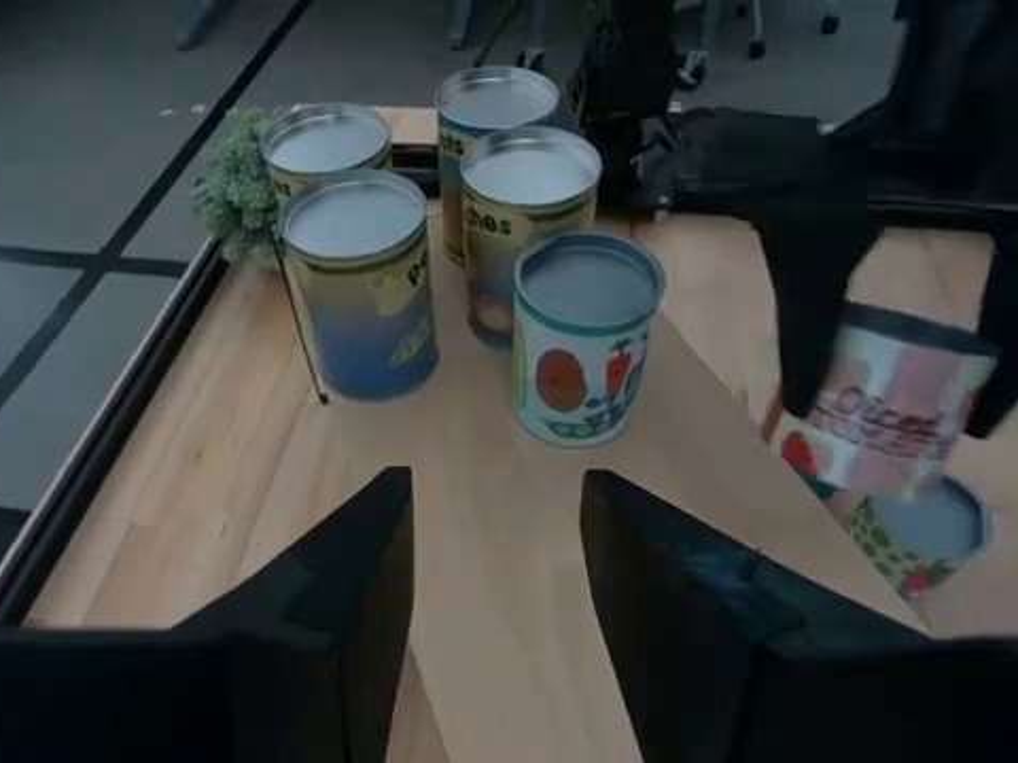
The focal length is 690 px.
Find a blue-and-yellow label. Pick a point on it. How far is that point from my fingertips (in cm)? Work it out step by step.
Where the fingertips would meet: pixel (511, 508), depth ≈ 11.0 cm
Blue-and-yellow label: pixel (363, 287), depth ≈ 30.4 cm
Forward = object depth - fingertip depth = 30.4 - 11.0 = 19.4 cm
Right of the fingertips ≈ -4.7 cm
Down from the fingertips ≈ -6.4 cm
Distance = sqrt(forward^2 + right^2 + down^2) = sqrt(19.4^2 + (-4.7)^2 + (-6.4)^2) = 21.0 cm
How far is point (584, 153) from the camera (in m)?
0.34
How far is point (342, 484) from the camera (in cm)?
51.2
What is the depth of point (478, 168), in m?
0.33
